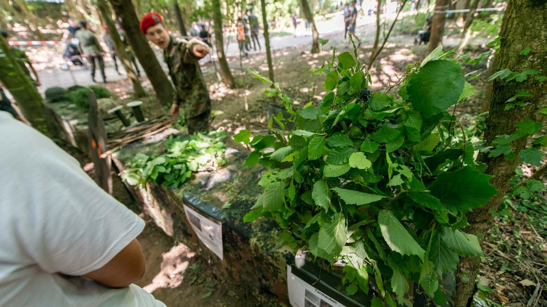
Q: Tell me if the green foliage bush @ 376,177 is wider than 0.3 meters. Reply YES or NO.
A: YES
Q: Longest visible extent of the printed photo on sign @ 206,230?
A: roughly 0.30 meters
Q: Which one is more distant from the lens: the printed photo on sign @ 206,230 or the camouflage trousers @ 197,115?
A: the camouflage trousers
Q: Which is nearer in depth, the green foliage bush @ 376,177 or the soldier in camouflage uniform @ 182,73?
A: the green foliage bush
